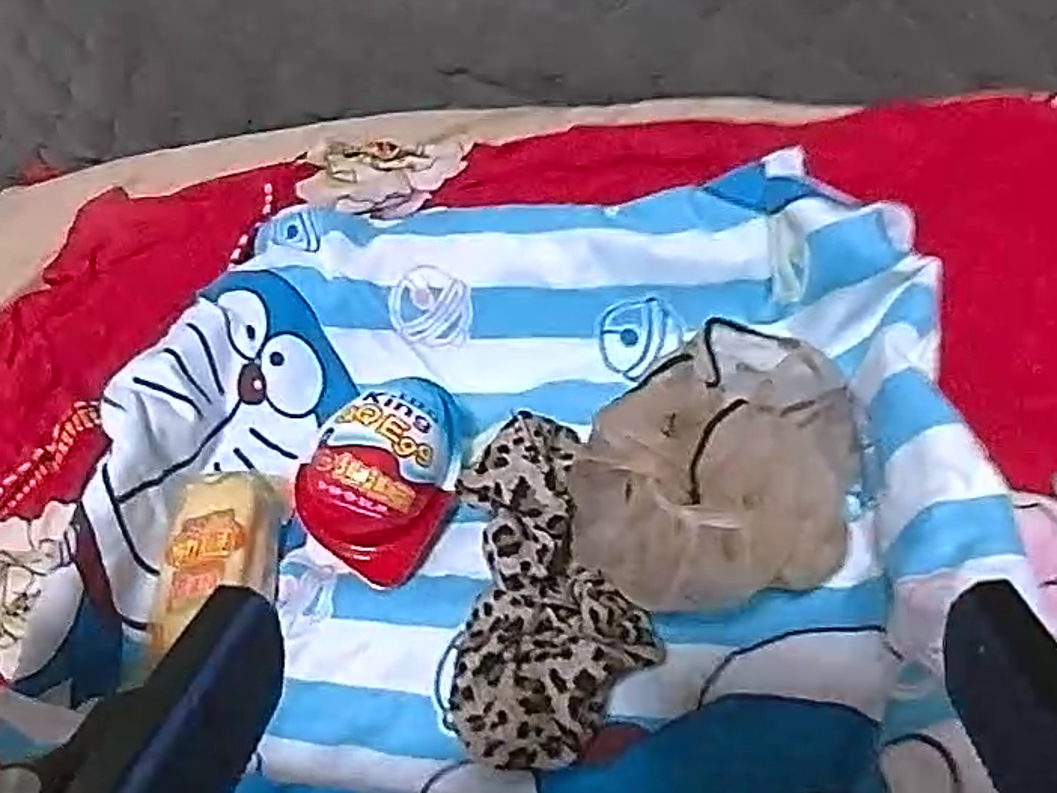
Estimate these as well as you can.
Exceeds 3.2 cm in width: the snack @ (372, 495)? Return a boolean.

True

